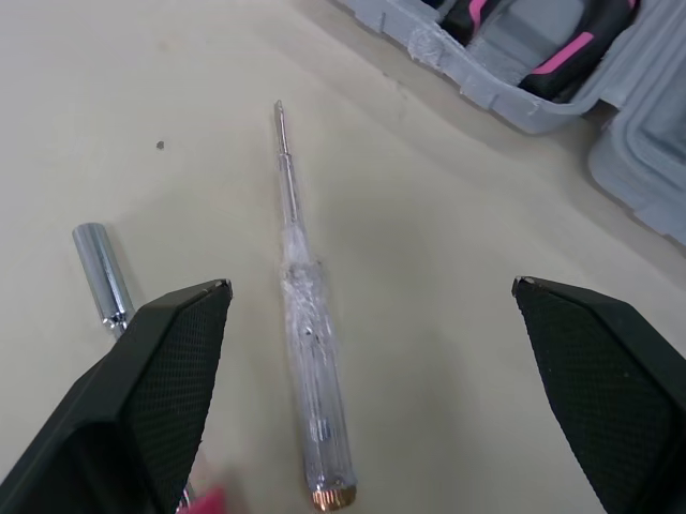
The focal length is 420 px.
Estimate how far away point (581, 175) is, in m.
0.15
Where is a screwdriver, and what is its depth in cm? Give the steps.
Location: (306, 321)
Edges: (284, 309), (328, 302)
Size in the image = √((328 - 284)² + (309 - 302)²) = 45 px
Actual size ≈ 1.4 cm
Distance from the camera = focal length × actual size / size in the image = 420 × 1.4 / 45 = 13.1 cm
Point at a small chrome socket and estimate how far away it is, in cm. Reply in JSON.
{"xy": [98, 267], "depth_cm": 13.5}
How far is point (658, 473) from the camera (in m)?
0.06
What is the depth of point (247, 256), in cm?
14.1
